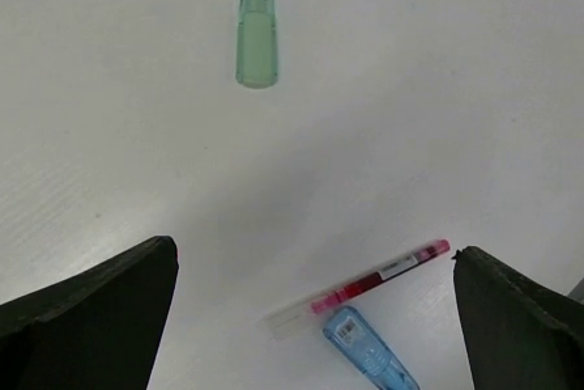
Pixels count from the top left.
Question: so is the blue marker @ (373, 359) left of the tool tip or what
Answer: no

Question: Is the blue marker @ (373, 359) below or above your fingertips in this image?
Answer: The blue marker @ (373, 359) appears below the fingertips in the image.

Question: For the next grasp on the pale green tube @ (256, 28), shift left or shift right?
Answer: Left, judging by the image.

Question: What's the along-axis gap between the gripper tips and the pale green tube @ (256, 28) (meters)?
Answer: About 0.224 m.

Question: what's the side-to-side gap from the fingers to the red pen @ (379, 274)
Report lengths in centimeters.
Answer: 3.7 cm right, approximately.

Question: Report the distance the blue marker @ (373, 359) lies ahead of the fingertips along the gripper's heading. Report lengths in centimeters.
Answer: Something like 5.1 cm.

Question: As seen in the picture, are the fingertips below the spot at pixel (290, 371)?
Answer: No.

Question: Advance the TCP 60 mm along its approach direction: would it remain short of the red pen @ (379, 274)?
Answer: yes

